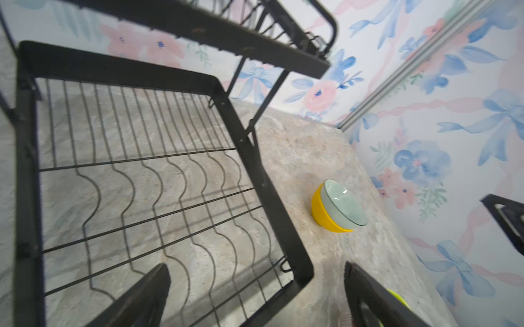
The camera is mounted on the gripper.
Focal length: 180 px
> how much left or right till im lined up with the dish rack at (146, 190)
Approximately 6.4 inches left.
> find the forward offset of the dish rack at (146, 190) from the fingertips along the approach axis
Looks like 6.3 inches.
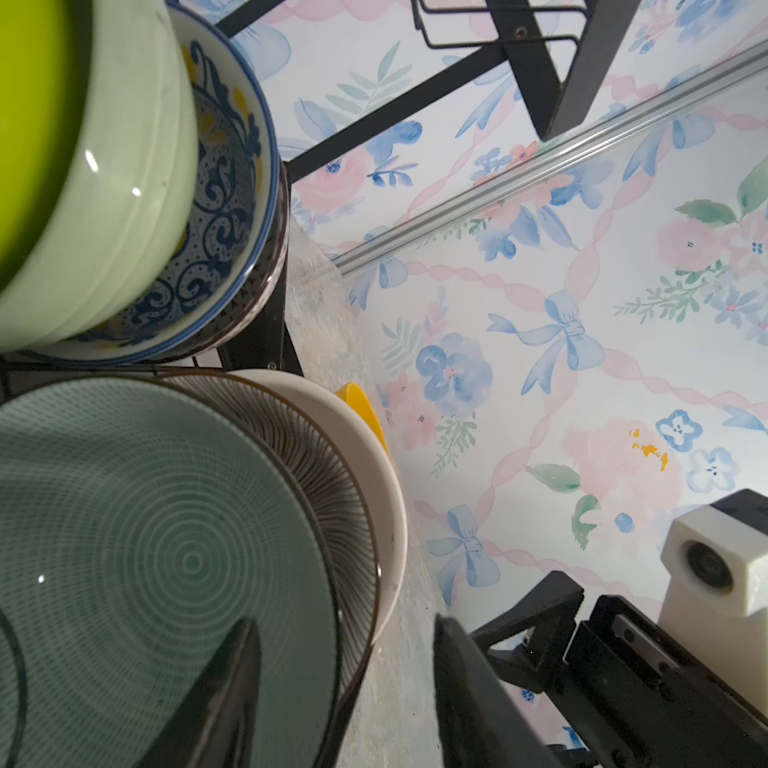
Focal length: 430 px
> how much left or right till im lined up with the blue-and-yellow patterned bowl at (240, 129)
Approximately 1.5 inches left.
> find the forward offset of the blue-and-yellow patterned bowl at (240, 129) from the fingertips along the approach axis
Looks like 4.2 inches.
